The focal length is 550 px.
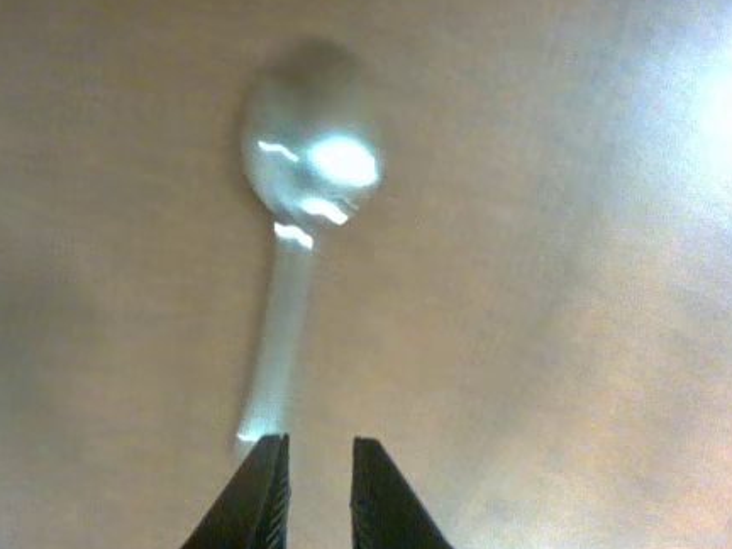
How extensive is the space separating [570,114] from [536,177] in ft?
0.082

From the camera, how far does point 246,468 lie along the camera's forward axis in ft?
0.257

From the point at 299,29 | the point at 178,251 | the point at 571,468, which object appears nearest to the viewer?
the point at 299,29

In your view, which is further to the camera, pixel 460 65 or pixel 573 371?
pixel 573 371

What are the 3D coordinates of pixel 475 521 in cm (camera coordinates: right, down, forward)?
(4.9, 11.2, 25.7)

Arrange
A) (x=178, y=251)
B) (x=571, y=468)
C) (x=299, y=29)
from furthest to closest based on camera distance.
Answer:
(x=571, y=468)
(x=178, y=251)
(x=299, y=29)

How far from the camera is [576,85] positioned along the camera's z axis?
20.4cm

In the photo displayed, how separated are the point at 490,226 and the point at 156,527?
8.35 inches

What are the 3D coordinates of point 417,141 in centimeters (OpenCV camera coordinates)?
(1.9, -5.0, 21.0)

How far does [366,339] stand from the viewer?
0.233 meters

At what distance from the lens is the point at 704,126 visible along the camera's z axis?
0.207 metres

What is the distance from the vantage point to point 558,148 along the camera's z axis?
21.0cm

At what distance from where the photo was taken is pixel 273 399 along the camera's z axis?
242 millimetres

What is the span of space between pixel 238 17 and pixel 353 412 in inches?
6.58

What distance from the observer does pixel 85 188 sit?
8.50 inches

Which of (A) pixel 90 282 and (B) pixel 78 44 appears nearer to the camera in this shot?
(B) pixel 78 44

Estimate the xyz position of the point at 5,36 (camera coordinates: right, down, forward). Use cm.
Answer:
(-14.1, -9.3, 19.9)

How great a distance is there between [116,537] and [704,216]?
0.298 m

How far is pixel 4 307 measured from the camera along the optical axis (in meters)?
0.231

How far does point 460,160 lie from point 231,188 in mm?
90

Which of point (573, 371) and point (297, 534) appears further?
point (297, 534)

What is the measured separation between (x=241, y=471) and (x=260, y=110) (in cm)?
16.0

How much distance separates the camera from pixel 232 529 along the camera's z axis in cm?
6.1
